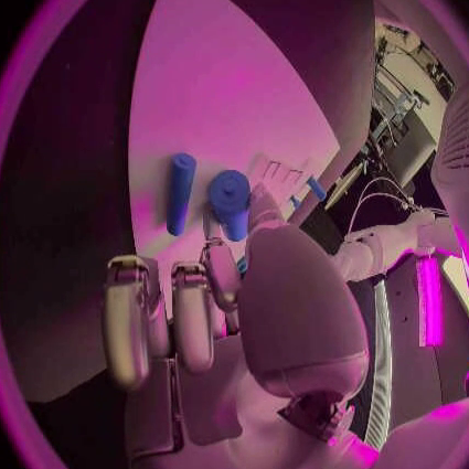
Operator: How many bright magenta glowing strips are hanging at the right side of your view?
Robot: One
Operator: Can u tell how long the blue rod at (179, 193) is
Use cm. Number only.
Robot: 4.8
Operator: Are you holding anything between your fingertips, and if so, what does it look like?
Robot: Can't tell; the fingers block the view
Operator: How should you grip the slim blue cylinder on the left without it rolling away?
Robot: Gently, across its narrow width
